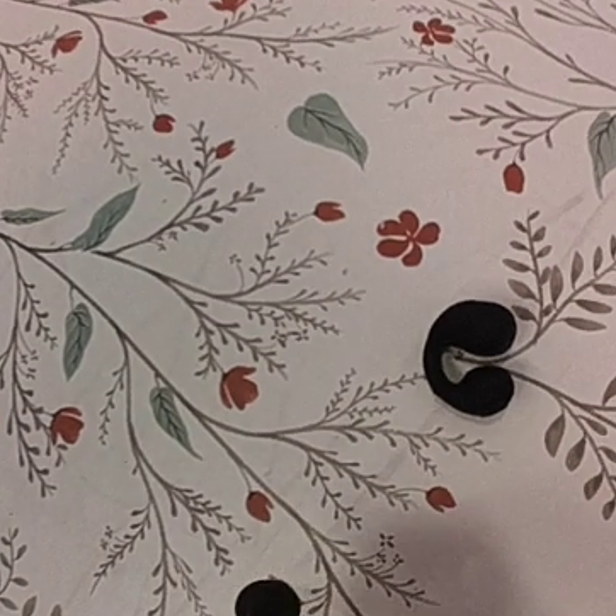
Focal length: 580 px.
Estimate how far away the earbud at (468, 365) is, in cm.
13.6
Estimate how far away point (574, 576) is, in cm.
11.6
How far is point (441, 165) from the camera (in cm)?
15.4
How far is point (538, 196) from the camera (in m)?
0.14
